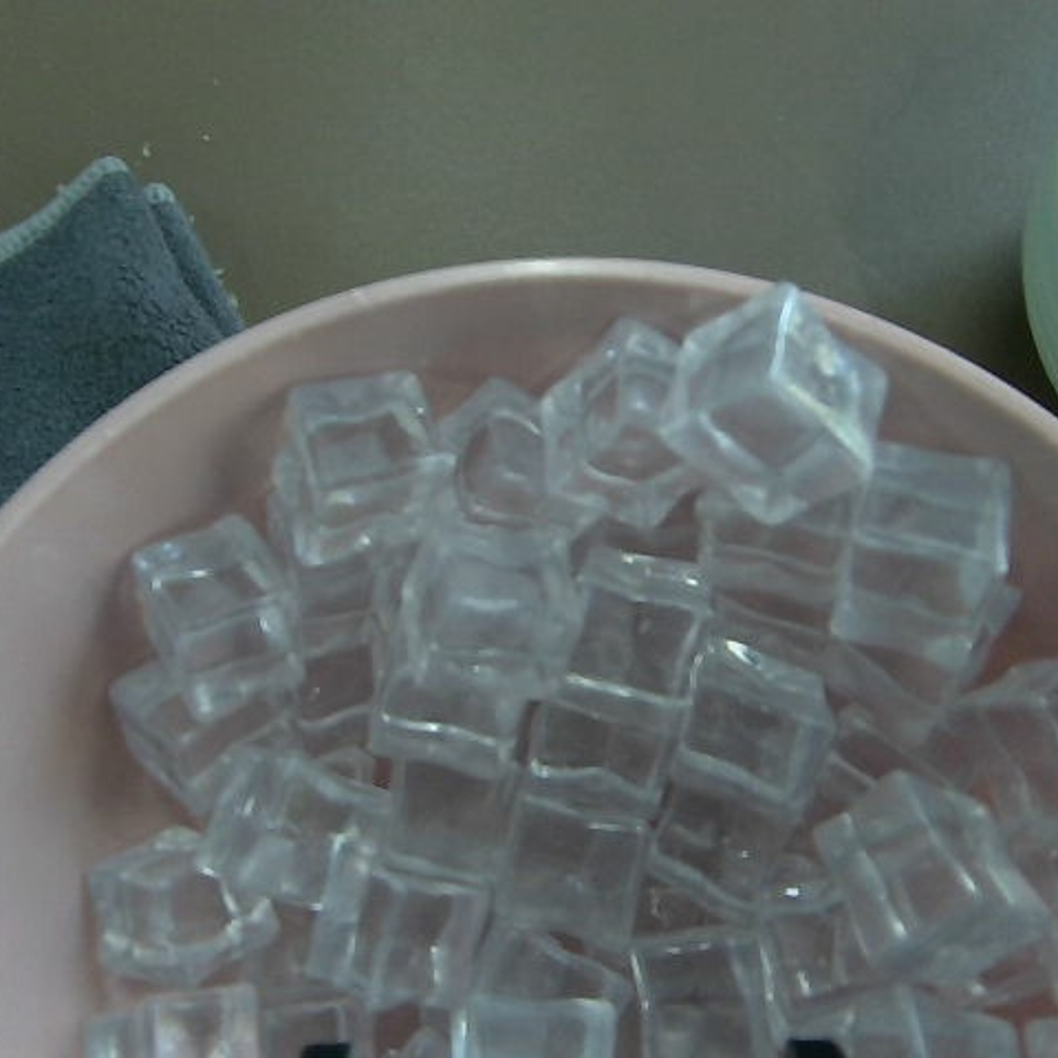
Question: Teleop here, how wide is the ice @ x=774, y=406 so I can set the jaws (cm)? Use a full sentence.
Answer: Measured across, the ice @ x=774, y=406 comes to 3.4 cm.

